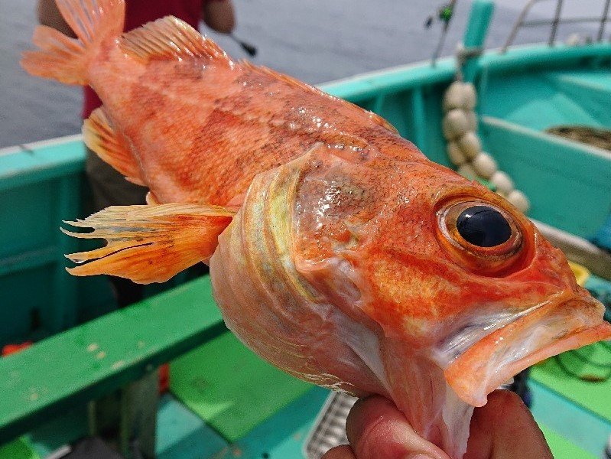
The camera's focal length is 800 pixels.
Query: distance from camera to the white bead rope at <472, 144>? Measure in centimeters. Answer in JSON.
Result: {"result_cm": 262.5}
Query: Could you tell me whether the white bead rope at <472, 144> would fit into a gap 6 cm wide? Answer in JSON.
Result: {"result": false}
